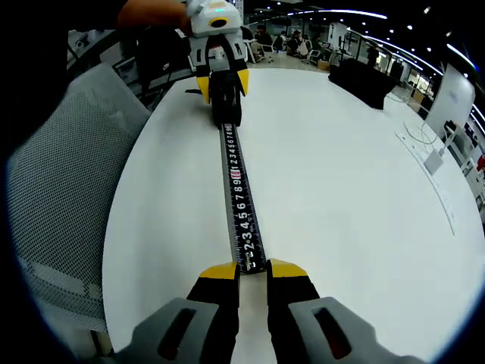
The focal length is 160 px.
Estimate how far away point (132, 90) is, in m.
0.776
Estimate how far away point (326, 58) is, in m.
3.128
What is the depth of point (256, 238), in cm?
13.0
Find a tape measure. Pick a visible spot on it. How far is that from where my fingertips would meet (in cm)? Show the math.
Where the fingertips would meet: pixel (253, 260), depth ≈ 12.5 cm
Tape measure: pixel (245, 233), depth ≈ 13.3 cm
Ahead = object depth − fingertip depth = 13.3 − 12.5 = 0.8 cm
Right of the fingertips ≈ -0.7 cm
Down from the fingertips ≈ -2.2 cm
Distance = √(ahead² + right² + down²) = √(0.8² + (-0.7)² + (-2.2)²) = 2.4 cm
